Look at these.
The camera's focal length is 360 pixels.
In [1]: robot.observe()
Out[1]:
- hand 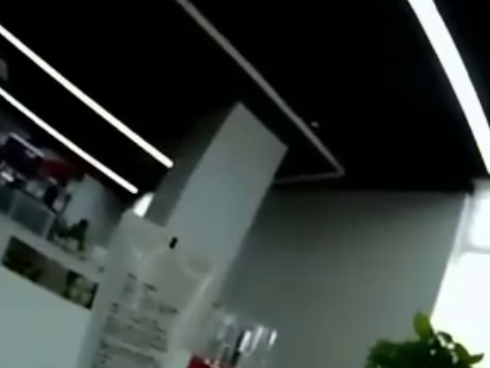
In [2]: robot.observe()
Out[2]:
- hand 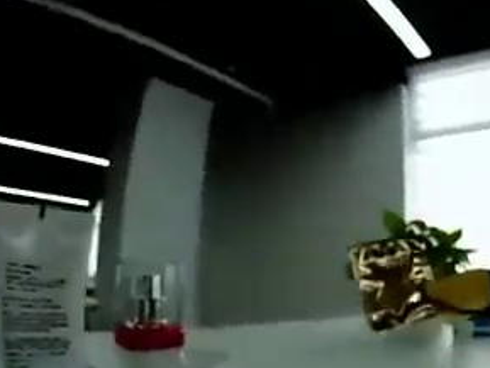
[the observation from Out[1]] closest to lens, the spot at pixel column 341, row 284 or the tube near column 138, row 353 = The tube near column 138, row 353.
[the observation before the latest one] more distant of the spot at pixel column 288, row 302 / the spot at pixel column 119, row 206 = The spot at pixel column 119, row 206.
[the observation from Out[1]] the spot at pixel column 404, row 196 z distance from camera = 301 centimetres.
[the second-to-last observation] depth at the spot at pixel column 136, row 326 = 16 centimetres.
